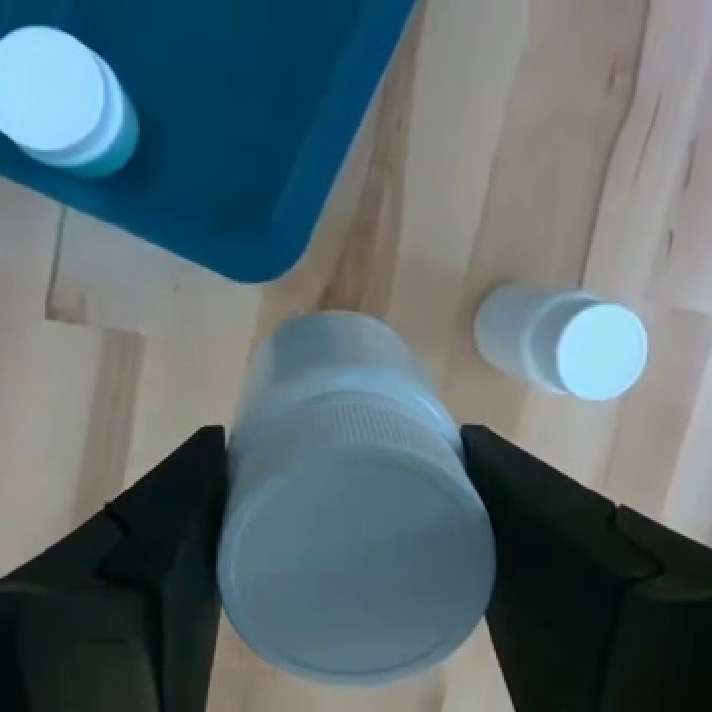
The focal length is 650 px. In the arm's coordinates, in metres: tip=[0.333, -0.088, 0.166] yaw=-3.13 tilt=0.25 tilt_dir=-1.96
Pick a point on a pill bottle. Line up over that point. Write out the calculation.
Pill bottle: pixel (347, 525)
Where the gripper would land: (355, 463)
Gap right in the picture ≈ -0.007 m
Gap up in the picture ≈ 0.002 m
Picture right, in the arm's axes = (cos(yaw), sin(yaw)) = (cos(-3.13), sin(-3.13)) = (-1.000, -0.012)
Picture up, in the arm's axes = (-sin(yaw), cos(yaw)) = (0.012, -1.000)
Move = gap right × picture right + gap up × picture up = -0.007 × (-1.000, -0.012) + 0.002 × (0.012, -1.000) = (0.007, -0.002) m
Goal = tip + move = (0.333, -0.088) + (0.007, -0.002) = (0.340, -0.090) m
Distance to move = √(0.007² + (-0.002)²) = 0.007 m
Lined up before moving (within 0.02 m)? 0.007 < 0.02, so yes
